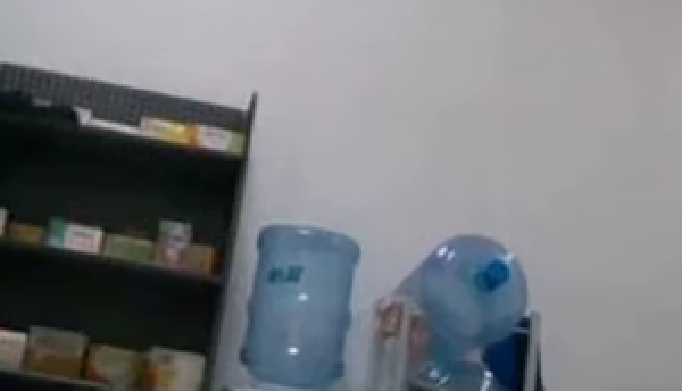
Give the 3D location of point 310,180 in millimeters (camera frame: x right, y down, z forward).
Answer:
(-97, -43, 2230)

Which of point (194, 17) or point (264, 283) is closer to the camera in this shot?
point (264, 283)

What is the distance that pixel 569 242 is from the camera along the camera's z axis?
239.5 cm

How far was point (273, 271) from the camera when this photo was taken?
1852mm

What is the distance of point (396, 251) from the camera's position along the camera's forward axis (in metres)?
2.26

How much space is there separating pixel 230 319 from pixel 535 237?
96.6 centimetres

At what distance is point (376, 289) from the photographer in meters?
2.23

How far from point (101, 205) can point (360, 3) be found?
1.00m

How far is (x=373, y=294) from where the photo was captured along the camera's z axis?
222.5 centimetres

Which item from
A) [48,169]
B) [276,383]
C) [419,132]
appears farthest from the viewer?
[419,132]

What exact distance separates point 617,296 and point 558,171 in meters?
0.42

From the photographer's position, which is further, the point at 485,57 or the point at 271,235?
the point at 485,57

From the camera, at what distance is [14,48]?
2.08m

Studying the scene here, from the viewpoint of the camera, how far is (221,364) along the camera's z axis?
6.744 feet

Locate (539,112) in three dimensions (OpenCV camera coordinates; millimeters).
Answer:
(608, -256, 2434)

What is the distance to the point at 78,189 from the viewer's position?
2.05 m

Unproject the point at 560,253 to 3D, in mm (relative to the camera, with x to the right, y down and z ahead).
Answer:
(660, 179, 2382)

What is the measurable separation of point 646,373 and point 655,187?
580 mm

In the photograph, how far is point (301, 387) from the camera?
1.84 metres

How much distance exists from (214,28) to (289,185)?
1.710ft

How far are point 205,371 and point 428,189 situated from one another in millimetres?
892

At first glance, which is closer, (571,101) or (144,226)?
(144,226)

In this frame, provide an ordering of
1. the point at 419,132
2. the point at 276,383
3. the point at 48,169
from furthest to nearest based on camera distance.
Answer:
the point at 419,132 → the point at 48,169 → the point at 276,383
